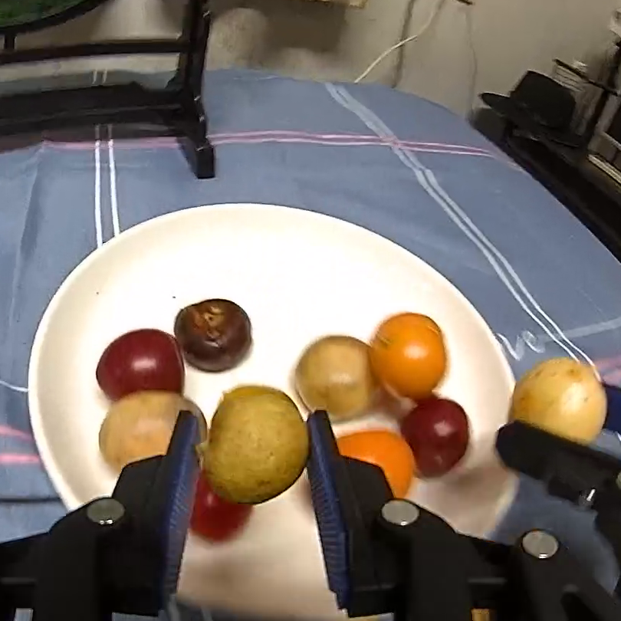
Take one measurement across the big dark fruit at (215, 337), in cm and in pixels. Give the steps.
Actual size ≈ 3.9 cm
Edge pixels: (203, 301), (226, 369)
Size in the image = √((226 - 203)² + (369 - 301)²) = 72 px
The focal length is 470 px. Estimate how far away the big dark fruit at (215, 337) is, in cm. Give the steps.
Depth = focal length × actual size / size in the image = 470 × 3.9 / 72 = 25.5 cm
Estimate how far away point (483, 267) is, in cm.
35.8
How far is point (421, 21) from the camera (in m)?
1.026
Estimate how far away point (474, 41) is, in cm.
109.0
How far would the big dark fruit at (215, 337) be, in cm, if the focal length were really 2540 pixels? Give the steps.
Depth = focal length × actual size / size in the image = 2540 × 3.9 / 72 = 137.6 cm
